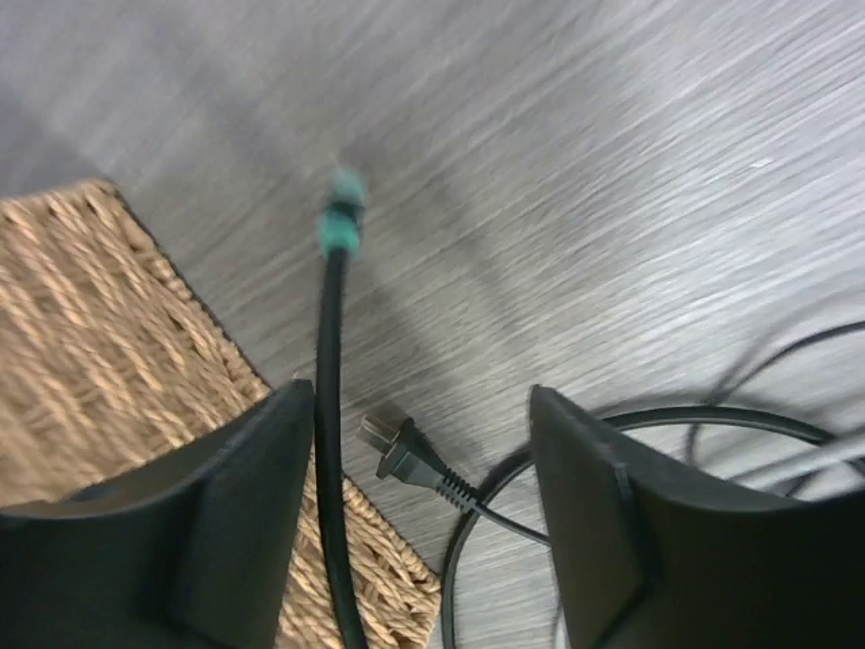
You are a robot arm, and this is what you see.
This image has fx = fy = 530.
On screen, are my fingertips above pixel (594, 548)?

yes

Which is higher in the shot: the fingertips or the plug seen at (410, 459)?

the fingertips

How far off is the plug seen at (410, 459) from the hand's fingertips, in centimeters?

7.7 cm

